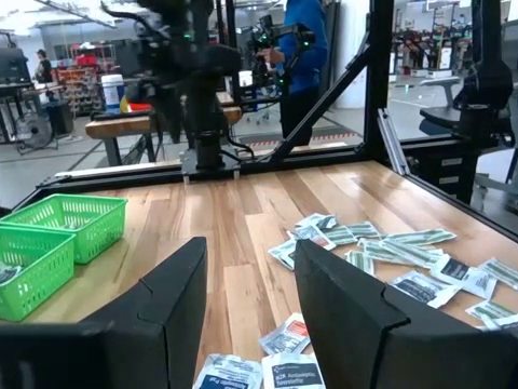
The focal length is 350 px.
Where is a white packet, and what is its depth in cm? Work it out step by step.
Position in the image: (234, 373)
Edges: (201, 371), (261, 371)
Size in the image = 261 - 201 = 60 px
Actual size ~ 5.1 cm
Distance = focal length * actual size / size in the image = 350 * 5.1 / 60 = 29.7 cm
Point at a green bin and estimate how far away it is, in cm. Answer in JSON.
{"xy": [56, 212], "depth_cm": 58.4}
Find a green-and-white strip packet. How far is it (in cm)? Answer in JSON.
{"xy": [502, 271], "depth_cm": 37.4}
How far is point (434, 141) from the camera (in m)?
0.801
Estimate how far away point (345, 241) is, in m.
0.464
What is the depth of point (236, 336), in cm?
32.8
